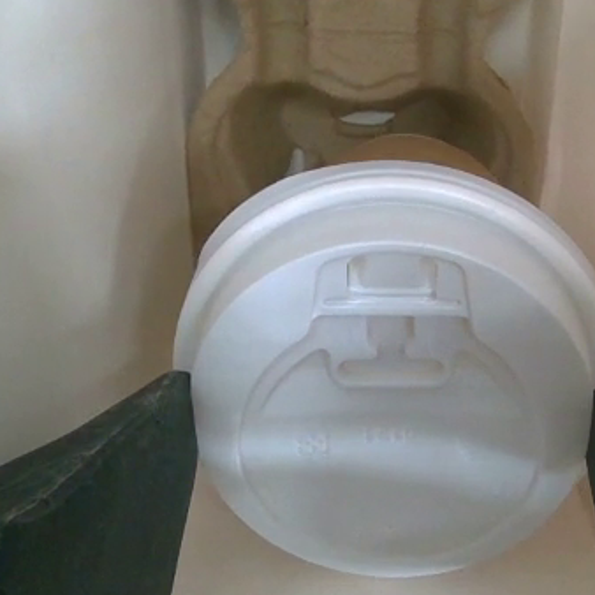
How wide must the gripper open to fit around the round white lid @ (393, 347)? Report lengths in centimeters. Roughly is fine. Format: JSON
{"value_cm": 7}

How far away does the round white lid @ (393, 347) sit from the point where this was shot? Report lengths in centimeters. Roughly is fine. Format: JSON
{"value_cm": 13}

